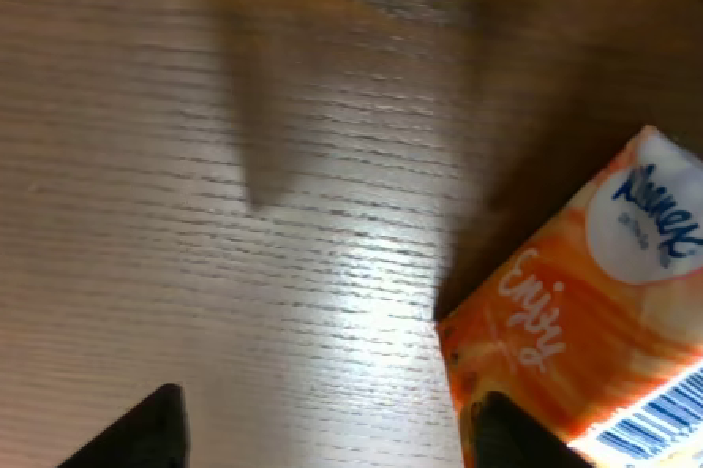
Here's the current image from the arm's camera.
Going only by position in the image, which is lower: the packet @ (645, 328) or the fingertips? The fingertips
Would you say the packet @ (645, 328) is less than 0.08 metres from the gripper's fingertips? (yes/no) Yes
